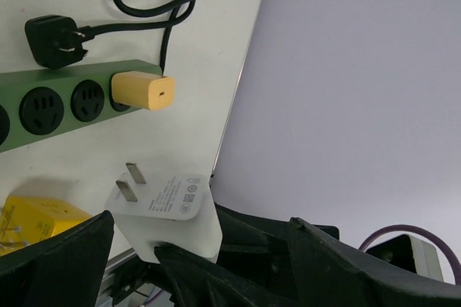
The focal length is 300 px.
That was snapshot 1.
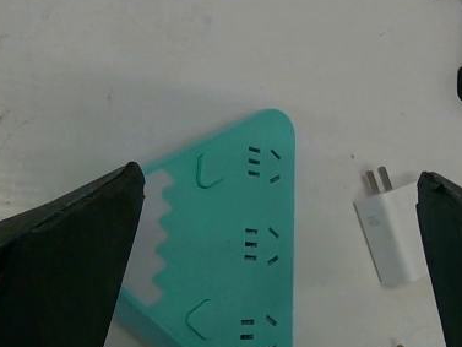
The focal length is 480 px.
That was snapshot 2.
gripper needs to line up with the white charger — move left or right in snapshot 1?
Left.
